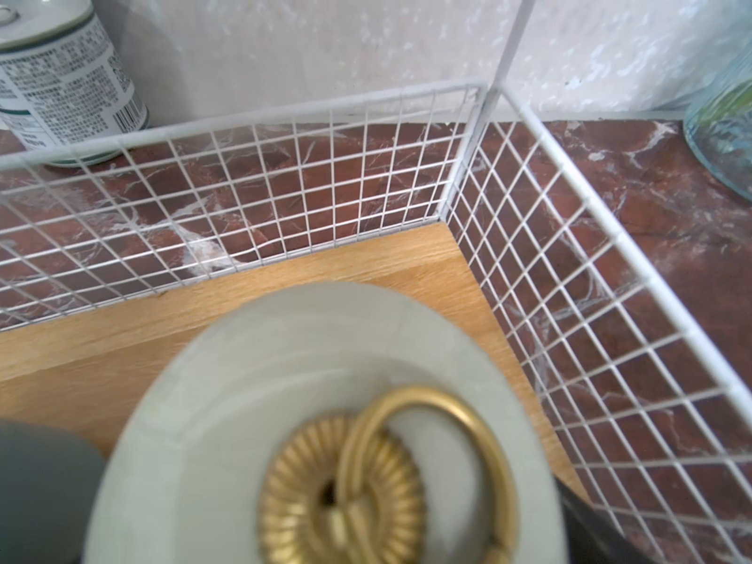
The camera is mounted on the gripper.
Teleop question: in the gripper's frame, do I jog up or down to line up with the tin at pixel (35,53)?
Up.

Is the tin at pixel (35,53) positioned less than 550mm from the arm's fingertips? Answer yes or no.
Yes.

